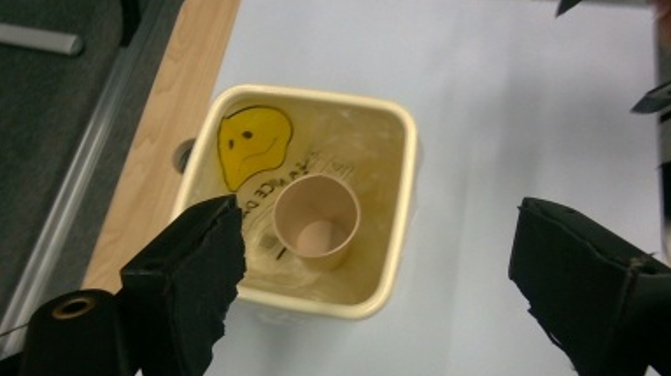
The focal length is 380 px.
Question: Tell me the width of the yellow smiley located at (254, 132) in the real world. Report lengths in m.
Answer: About 0.065 m.

Question: Work out whether the yellow smiley located at (254, 132) or the paper cup located at (317, 205) is the more distant one.
Answer: The paper cup.

